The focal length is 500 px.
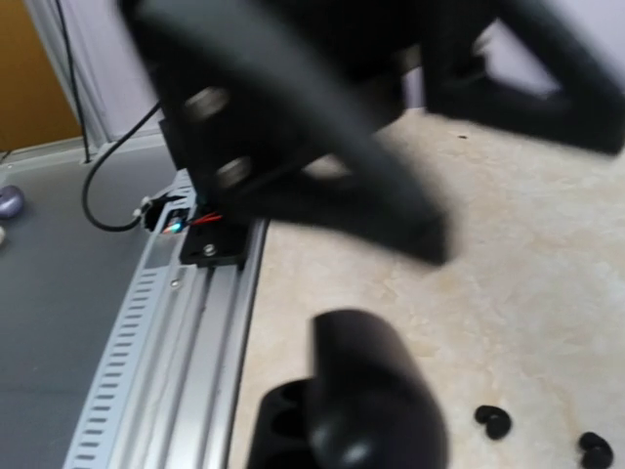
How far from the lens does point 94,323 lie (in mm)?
452

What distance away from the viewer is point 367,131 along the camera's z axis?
0.08m

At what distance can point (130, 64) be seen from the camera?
685 mm

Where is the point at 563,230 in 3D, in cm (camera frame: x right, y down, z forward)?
(23.8, -0.4, 43.2)

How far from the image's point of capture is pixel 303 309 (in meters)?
0.42

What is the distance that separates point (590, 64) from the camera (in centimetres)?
9.5

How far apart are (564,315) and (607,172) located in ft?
0.69

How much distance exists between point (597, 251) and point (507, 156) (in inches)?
6.58

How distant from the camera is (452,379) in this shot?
1.128 ft

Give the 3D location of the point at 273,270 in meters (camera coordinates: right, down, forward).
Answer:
(-0.031, 0.033, 0.464)

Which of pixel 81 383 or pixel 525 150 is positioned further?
pixel 525 150

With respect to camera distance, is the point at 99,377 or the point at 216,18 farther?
the point at 99,377

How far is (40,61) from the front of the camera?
1203mm

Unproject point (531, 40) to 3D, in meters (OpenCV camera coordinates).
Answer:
(0.051, -0.044, 0.103)

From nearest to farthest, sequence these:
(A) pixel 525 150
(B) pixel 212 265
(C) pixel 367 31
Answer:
(C) pixel 367 31, (B) pixel 212 265, (A) pixel 525 150

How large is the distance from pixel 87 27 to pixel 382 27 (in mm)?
650

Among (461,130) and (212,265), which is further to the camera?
(461,130)

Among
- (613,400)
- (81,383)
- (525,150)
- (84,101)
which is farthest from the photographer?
(84,101)

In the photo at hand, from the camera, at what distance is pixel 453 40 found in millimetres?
134

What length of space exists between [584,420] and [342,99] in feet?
1.03

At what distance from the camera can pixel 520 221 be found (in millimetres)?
453

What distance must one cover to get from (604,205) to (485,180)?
12.4 cm

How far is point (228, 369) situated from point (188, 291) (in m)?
0.10
